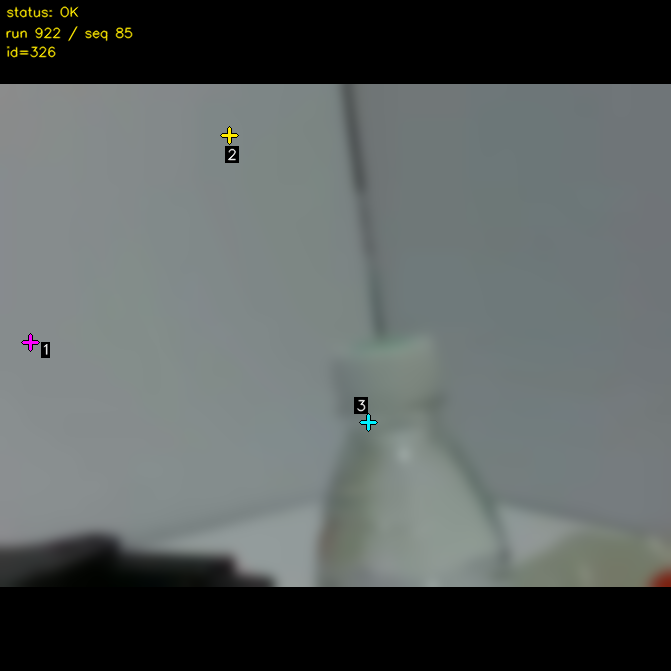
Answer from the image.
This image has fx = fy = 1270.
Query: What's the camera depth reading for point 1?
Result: 878 mm.
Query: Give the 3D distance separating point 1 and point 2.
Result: 211 mm.
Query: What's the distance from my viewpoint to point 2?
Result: 938 mm.
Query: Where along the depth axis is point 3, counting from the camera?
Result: 369 mm.
